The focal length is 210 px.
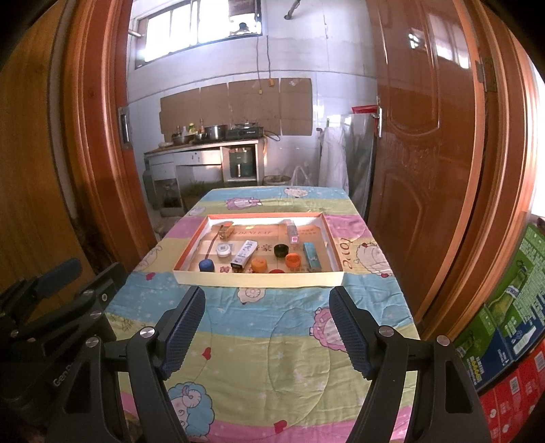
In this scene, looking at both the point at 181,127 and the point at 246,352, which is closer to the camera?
the point at 246,352

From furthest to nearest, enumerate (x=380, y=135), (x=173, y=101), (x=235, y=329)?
(x=173, y=101)
(x=380, y=135)
(x=235, y=329)

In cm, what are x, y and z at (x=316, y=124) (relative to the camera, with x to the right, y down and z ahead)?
(51.7, -116.3, 200.2)

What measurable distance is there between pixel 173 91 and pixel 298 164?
1774mm

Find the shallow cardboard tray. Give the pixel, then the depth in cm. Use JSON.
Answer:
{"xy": [258, 279], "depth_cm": 34.0}

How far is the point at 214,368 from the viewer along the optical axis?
22.3 cm

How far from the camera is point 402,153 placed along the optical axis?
2.388 ft

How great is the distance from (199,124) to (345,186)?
5.709ft

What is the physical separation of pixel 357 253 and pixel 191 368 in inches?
14.86

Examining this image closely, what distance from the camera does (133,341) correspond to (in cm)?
6.2

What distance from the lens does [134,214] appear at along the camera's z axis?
16.02 inches

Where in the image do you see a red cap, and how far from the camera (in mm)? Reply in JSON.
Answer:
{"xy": [277, 271], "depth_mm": 366}

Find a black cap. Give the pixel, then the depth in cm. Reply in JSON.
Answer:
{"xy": [280, 250], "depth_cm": 41.7}

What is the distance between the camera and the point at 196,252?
439 millimetres

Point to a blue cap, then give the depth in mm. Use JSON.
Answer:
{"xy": [206, 265], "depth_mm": 388}

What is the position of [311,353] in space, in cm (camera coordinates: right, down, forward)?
(5.5, 15.7, 23.8)

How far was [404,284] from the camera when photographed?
707mm

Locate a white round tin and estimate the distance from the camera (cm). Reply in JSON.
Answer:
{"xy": [223, 249], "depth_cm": 42.5}

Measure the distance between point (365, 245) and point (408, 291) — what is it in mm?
442

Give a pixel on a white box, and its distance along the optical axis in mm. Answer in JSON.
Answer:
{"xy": [244, 254], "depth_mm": 411}

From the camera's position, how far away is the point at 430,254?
1.768 feet

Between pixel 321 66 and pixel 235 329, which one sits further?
pixel 321 66

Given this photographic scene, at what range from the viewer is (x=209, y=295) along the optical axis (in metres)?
0.337
